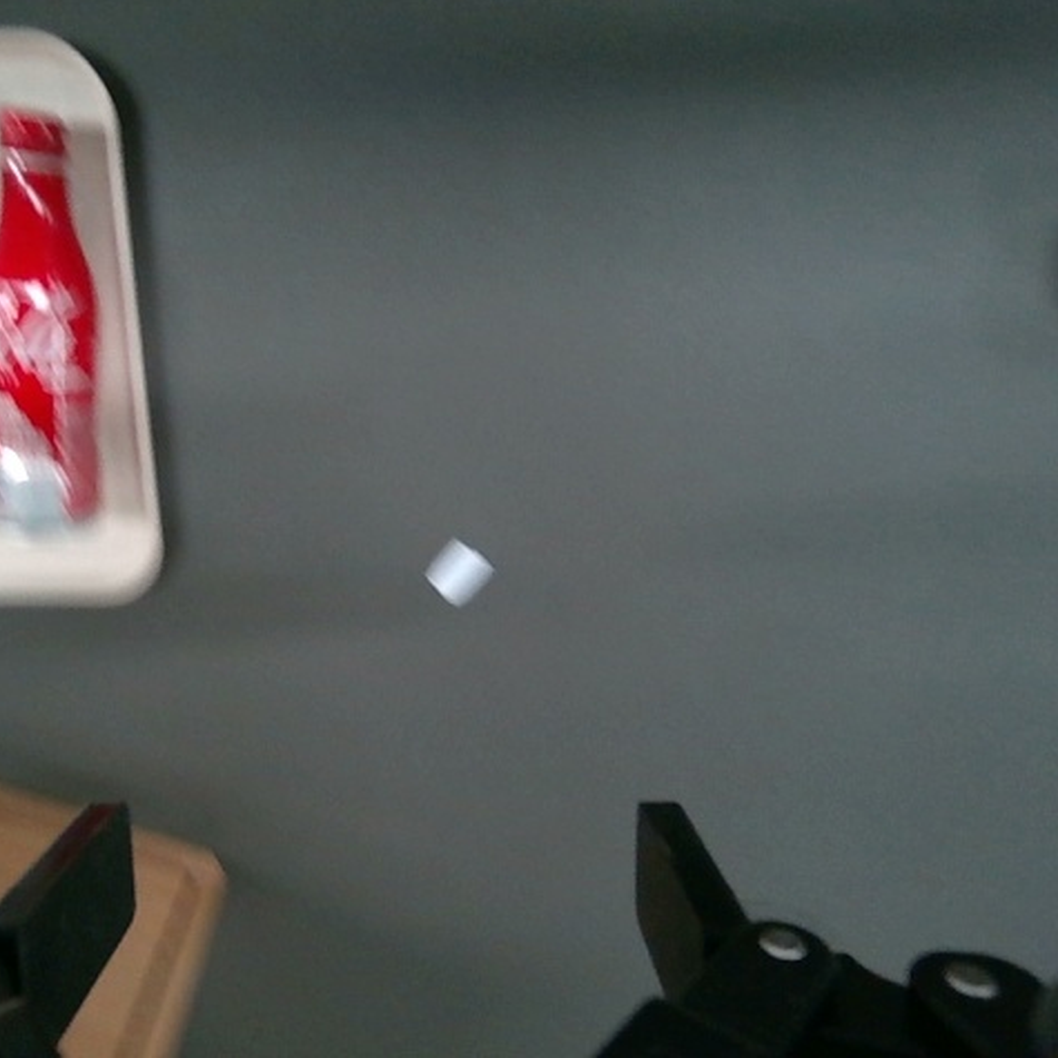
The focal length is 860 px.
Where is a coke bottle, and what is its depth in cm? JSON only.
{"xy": [34, 279], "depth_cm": 36.9}
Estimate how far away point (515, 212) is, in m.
0.402
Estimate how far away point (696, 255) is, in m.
0.409
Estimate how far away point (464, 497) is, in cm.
44.8
